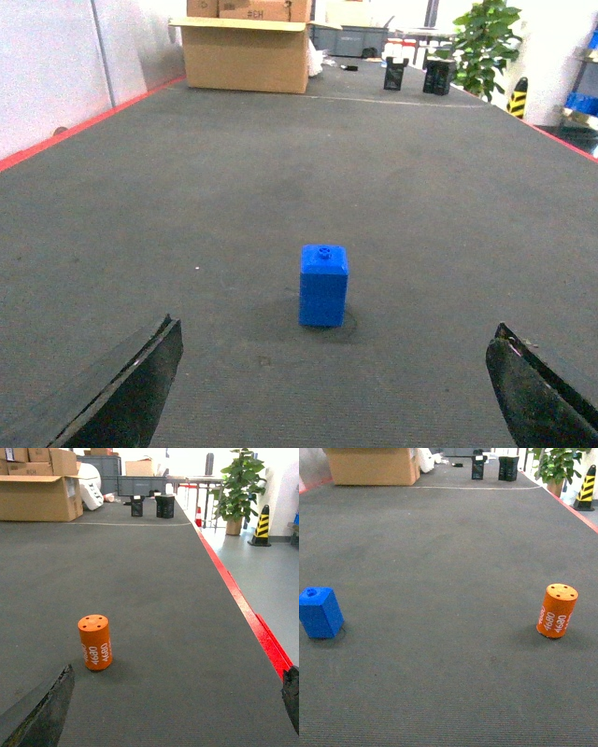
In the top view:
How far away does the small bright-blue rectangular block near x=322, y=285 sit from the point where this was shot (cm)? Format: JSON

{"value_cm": 36}

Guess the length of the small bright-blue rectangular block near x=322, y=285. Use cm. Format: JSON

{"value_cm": 8}

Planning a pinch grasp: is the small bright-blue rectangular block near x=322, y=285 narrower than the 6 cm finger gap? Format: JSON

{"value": true}

